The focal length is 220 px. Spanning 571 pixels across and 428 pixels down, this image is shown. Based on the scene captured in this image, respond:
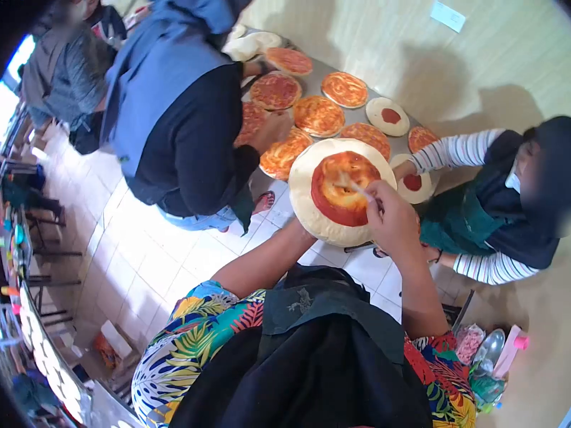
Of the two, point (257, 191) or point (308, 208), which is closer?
point (308, 208)

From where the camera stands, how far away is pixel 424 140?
0.771 m

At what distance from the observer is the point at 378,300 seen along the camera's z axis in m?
1.303

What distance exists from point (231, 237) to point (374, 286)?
3.265 feet

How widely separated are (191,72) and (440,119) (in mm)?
994

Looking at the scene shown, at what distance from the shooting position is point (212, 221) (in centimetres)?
62.1

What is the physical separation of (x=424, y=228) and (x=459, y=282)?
1.030 meters

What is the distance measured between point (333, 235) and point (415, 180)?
1.889 ft

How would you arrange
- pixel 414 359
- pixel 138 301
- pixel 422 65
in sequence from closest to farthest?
pixel 414 359
pixel 422 65
pixel 138 301

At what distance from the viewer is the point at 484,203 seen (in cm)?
39.8

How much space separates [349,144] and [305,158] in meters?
0.087

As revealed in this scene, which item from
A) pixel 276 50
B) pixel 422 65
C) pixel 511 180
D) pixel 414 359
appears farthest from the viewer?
pixel 276 50

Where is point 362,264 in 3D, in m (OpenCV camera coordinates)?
(0.496, 0.326, 1.334)

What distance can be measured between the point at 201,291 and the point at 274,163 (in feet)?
1.626

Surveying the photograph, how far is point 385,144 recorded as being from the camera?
740 millimetres

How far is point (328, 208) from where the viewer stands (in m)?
0.349

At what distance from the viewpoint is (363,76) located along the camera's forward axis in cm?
78.4

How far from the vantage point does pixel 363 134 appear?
0.754 metres

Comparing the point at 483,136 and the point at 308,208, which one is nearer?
the point at 308,208

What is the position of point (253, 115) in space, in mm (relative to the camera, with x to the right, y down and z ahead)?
(-127, -369, 763)

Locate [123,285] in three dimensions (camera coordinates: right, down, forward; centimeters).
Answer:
(-123.0, 50.4, 124.6)

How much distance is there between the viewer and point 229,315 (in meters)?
0.238

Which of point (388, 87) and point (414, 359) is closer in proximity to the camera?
point (414, 359)
